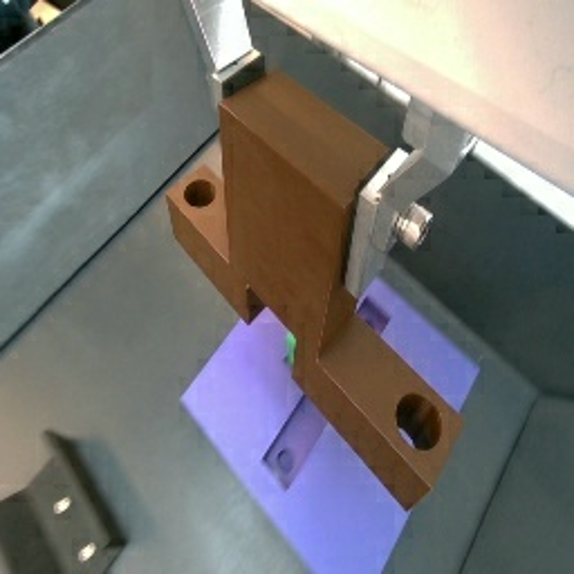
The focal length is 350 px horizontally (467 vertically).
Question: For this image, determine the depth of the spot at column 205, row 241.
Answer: 7.8 in.

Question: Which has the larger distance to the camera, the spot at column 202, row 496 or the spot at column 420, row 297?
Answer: The spot at column 420, row 297.

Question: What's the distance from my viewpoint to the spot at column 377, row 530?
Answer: 12.8 in.

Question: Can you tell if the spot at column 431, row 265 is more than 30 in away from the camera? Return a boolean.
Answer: False

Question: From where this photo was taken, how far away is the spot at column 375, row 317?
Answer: 16.4 in.

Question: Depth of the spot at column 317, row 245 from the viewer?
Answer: 4.9 in.

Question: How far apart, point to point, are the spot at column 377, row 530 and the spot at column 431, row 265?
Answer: 9.9 in.

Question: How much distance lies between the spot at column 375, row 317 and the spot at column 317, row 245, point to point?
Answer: 12.3 in.

